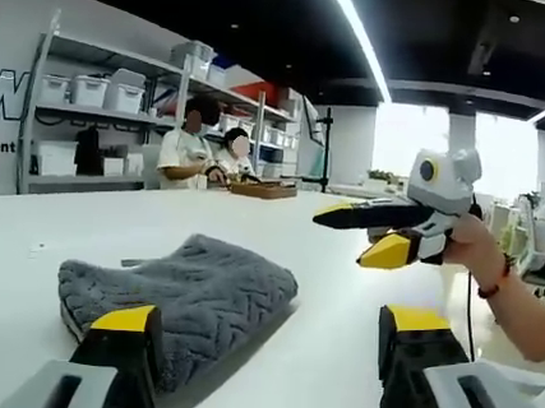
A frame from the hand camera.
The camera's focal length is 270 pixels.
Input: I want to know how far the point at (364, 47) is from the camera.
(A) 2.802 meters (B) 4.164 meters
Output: (A)
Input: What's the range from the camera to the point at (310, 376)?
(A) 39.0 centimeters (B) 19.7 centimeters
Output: (B)
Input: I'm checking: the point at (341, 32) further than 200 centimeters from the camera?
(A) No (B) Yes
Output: (B)
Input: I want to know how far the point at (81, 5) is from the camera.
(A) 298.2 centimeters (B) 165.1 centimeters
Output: (B)
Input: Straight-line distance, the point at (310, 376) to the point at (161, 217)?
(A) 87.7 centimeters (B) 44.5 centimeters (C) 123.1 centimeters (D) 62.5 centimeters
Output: (D)
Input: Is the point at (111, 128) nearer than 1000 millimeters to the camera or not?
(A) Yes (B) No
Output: (B)
